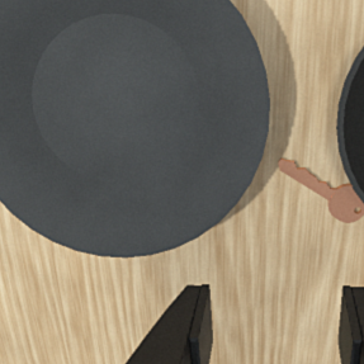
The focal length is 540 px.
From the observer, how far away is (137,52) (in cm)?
25.7

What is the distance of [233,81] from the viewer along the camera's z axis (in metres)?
0.24

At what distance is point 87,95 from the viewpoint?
0.27 metres

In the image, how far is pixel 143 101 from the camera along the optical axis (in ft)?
0.87

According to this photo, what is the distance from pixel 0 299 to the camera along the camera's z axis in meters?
0.33

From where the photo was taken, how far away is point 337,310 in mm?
300

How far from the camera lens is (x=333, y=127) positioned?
0.26m

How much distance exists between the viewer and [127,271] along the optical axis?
31.0cm
